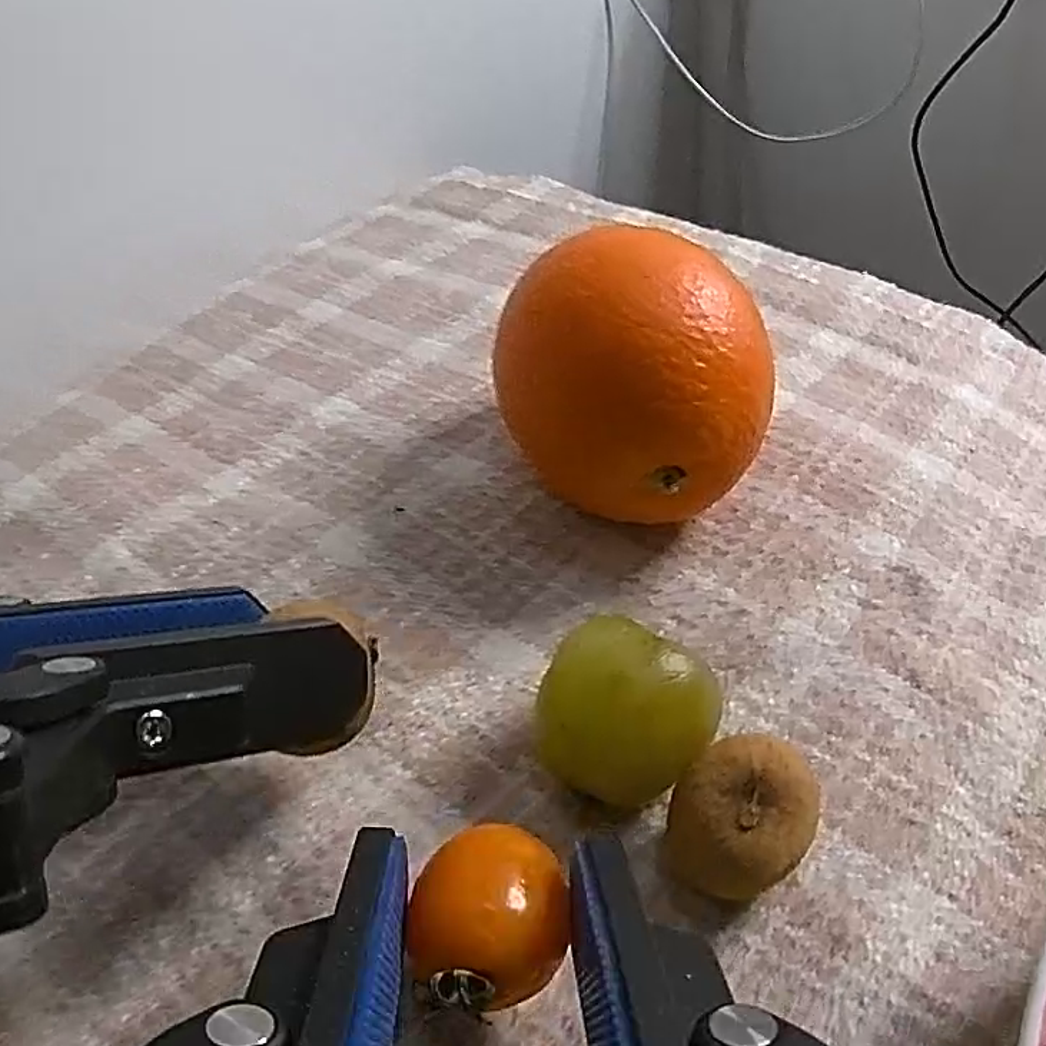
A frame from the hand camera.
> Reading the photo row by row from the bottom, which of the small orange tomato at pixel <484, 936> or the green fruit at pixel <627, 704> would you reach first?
the small orange tomato
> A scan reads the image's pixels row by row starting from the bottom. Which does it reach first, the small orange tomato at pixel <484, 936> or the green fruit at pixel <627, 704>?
the small orange tomato
